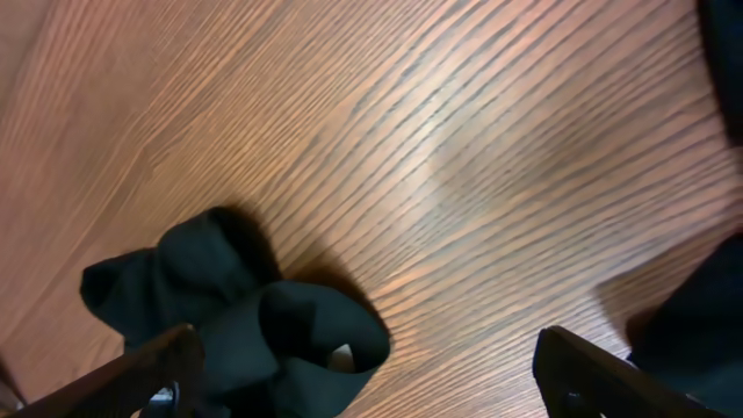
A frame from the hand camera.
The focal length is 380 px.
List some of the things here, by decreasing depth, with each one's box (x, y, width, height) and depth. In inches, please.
black cloth: [80, 208, 310, 210], 12.1 in
black cloth: [628, 235, 115, 182], 7.9 in

